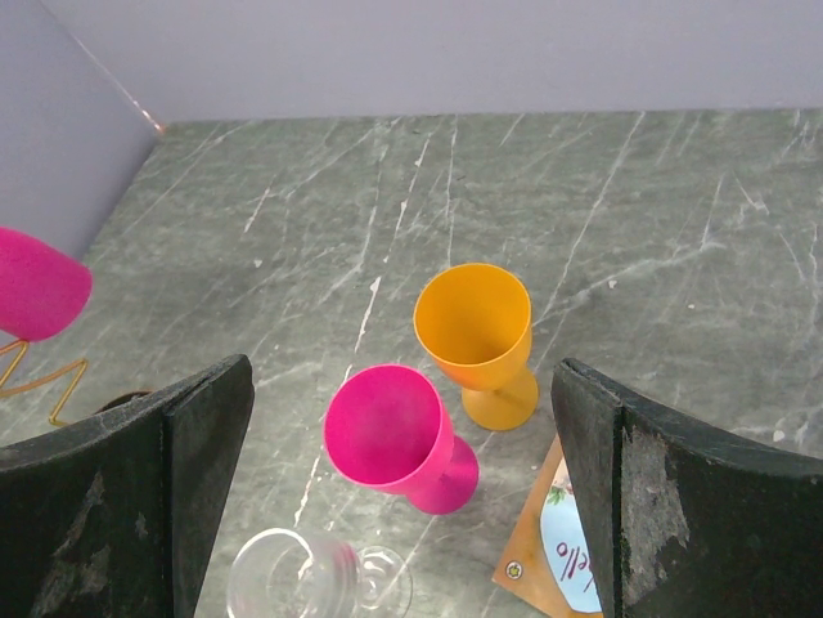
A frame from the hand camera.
Input: If you widened the canvas to add room next to the pink cup located at x=44, y=283 on the side away from the orange cup located at x=472, y=312, which edge would you extend, right or left?
Output: left
Input: Suppose a coordinate system puts the orange cup located at x=472, y=312 at a higher x than the pink cup located at x=44, y=283. Toward which image side, left or right, does x increase?
Output: right
